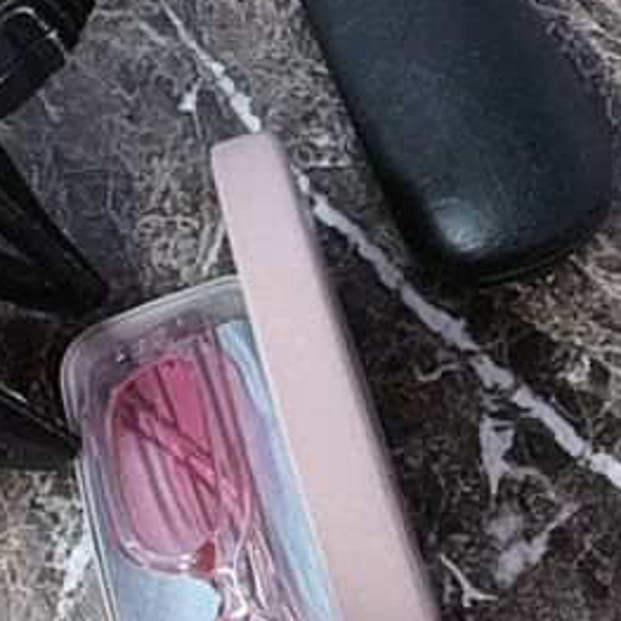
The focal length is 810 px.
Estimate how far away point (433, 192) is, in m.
0.200
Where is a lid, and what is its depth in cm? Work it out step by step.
Pixel: (386, 605)
Opposite edges: (311, 523), (399, 496)
Span in pixels = sqrt((399 - 311)**2 + (523 - 496)**2) = 92 px
True span ~ 1.5 cm
Depth = focal length * true span / span in pixels = 810 * 1.5 / 92 = 13.2 cm
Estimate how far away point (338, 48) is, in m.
0.221
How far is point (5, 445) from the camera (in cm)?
18.5
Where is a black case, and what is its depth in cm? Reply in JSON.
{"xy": [485, 138], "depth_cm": 19.9}
